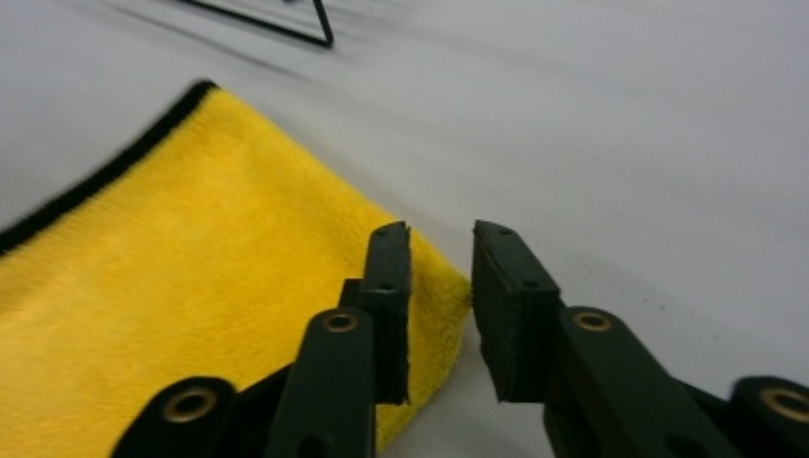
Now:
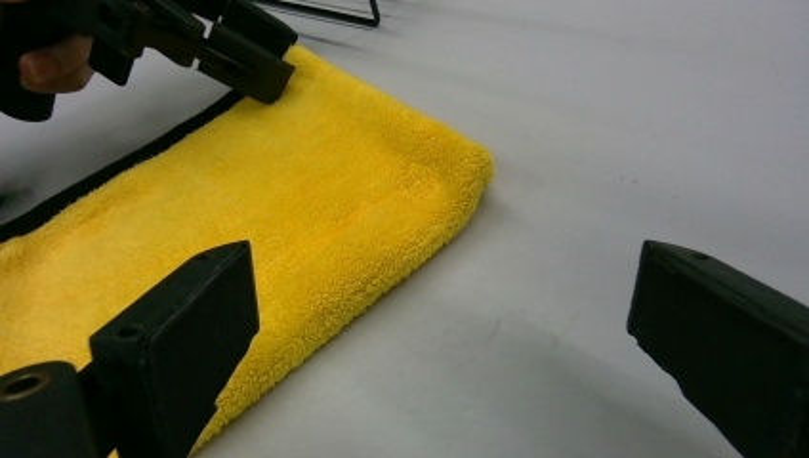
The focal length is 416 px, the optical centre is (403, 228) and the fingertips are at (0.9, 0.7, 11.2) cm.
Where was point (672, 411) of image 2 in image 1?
out of view
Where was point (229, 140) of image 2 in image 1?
[131, 224]
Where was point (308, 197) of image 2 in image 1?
[233, 334]
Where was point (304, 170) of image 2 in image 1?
[228, 287]
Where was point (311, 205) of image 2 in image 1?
[238, 348]
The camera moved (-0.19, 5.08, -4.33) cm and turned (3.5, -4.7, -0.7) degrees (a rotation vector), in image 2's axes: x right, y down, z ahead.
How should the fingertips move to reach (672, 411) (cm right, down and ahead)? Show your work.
Same point in image 1: out of view, so can't triangulate
Depth by eye ≈ 11.3 cm
Right of the camera = (x − centre x) × depth / focal length = (672 − 403) × 11.3 / 416 = 7.3 cm
Down from the camera = (y − centre y) × depth / focal length = (411 − 228) × 11.3 / 416 = 5.0 cm
From the fingertips = (right, down, depth) − fingertips = (7.3, 5.0, 11.3) − (0.9, 0.7, 11.2) = (6.4, 4.3, 0.1) cm
Would closing now pinch that exact spot? no
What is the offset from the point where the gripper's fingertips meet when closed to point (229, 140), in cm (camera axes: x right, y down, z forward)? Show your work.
Same point in image 1: (131, 224)
Lens distortion: small
Corrected for the turn = (131, 224) rotated by (-3.5, 4.7, 0.7) degrees = (177, 246)
Disparity in y = 246 − 140 = 106 px
Pixels from centre = 246 − 228 = 18 px
Depth = (focal length × move down − pixels from centre × move ahead) / disparity = (416 × 5.08 − 18 × (-4.33)) / 106 = (2113.28 − (-77.94)) / 106 = 2191.22 / 106 = 20.7 cm
Right of the camera = (x − centre x) × depth / focal length = (229 − 403) × 20.7 / 416 = -8.7 cm
Down from the camera = (y − centre y) × depth / focal length = (140 − 228) × 20.7 / 416 = -4.4 cm
From the fingertips = (right, down, depth) − fingertips = (-8.7, -4.4, 20.7) − (0.9, 0.7, 11.2) = (-9.6, -5.1, 9.5) cm
Would closing now pinch that exact spot? no
